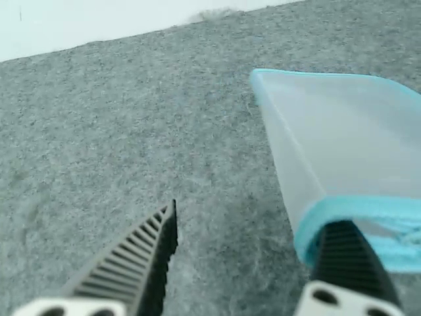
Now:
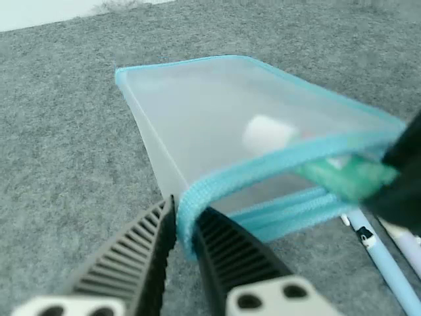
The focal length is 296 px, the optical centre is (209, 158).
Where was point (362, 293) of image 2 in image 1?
out of view
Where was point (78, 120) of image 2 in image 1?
[178, 124]
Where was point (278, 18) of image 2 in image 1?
[376, 24]
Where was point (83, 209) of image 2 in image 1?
[185, 207]
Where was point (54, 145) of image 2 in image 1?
[158, 146]
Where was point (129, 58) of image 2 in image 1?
[222, 66]
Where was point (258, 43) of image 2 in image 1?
[354, 51]
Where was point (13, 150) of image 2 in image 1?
[124, 148]
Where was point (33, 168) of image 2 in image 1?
[140, 166]
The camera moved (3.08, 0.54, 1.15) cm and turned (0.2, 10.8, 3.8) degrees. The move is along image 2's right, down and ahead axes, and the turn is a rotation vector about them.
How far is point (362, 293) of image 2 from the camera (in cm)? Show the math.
Match in image 1: out of view, so can't triangulate
Depth by eye ≈ 18.5 cm
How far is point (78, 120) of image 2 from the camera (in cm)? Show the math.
Match in image 1: (178, 124)
Lens distortion: small
Corrected for the turn = (178, 124) rotated by (-0.2, -10.8, -3.8) degrees = (118, 128)
Disparity in x = 118 - 78 = 40 px
Pixels from centre = 118 - 209 = -91 px
Depth = (focal length × move right - pixels from centre × move ahead) / disparity = (296 × 3.08 - (-91) × 1.15) / 40 = (911.68 - (-104.65)) / 40 = 1016.33 / 40 = 25.4 cm
